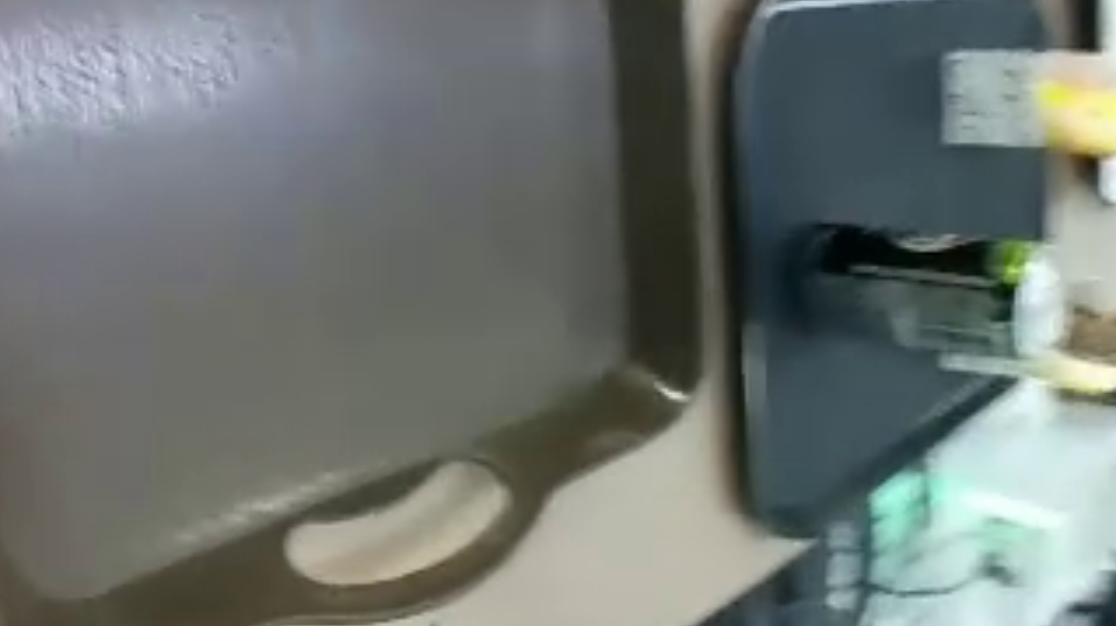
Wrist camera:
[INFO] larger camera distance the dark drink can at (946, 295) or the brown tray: the dark drink can
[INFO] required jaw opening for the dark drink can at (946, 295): 5 centimeters
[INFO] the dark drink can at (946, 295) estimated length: 12 centimeters
